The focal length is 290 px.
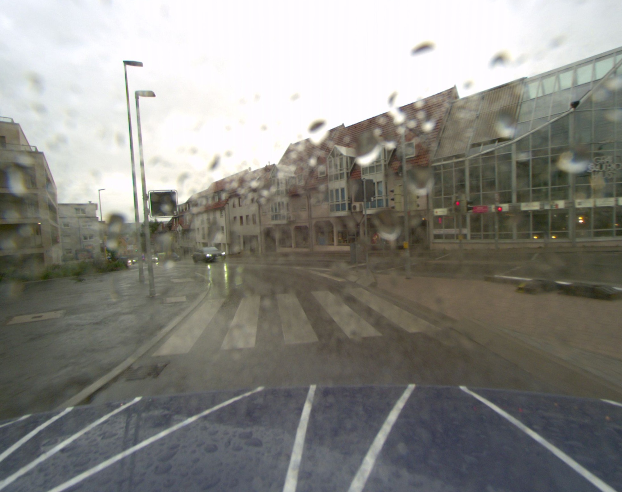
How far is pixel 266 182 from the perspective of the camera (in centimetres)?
3774

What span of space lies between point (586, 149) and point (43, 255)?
155ft

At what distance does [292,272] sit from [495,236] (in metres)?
12.7

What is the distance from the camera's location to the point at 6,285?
754 inches

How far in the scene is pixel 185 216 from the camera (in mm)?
63646

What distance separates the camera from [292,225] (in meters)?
34.1

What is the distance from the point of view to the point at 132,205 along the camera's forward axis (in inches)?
553

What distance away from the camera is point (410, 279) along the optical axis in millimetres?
9772

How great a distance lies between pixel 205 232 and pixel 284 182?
2876 cm

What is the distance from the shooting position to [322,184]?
29.3 metres

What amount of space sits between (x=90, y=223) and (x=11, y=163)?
128ft

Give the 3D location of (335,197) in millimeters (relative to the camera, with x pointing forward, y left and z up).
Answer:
(27582, -2317, 4605)

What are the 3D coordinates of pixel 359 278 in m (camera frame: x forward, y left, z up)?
(10.06, -1.69, -1.10)

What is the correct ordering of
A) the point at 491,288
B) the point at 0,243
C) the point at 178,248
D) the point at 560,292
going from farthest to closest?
the point at 178,248 → the point at 0,243 → the point at 491,288 → the point at 560,292

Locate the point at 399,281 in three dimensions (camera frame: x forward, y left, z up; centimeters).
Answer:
(978, -295, -119)

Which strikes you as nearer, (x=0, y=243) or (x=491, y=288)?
(x=491, y=288)

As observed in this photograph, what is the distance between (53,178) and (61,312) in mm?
46692

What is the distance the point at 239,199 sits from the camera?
141 ft

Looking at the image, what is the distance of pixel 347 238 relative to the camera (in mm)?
34429

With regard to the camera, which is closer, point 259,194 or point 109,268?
point 109,268

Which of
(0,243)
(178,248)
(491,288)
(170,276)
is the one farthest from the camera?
(178,248)

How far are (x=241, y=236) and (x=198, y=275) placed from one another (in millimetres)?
27892
